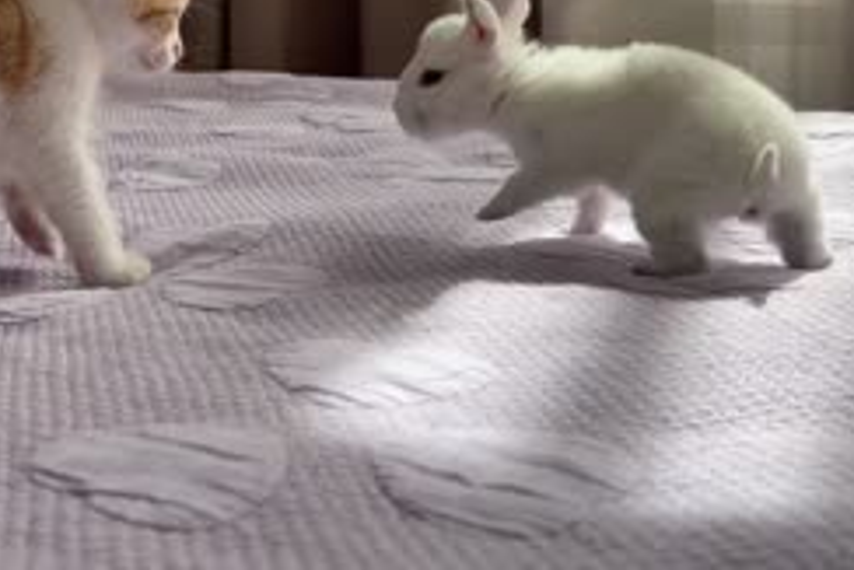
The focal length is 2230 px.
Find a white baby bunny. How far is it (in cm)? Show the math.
Location: (617, 131)
Edge pixels: (418, 50), (820, 218)
Size in pixels = √((820 - 418)² + (218 - 50)²) = 436 px
True size ≈ 17.1 cm
Depth = focal length × true size / size in pixels = 2230 × 17.1 / 436 = 87.5 cm
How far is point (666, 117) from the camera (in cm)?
86.3
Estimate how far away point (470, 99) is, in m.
0.924
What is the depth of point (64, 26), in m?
0.904
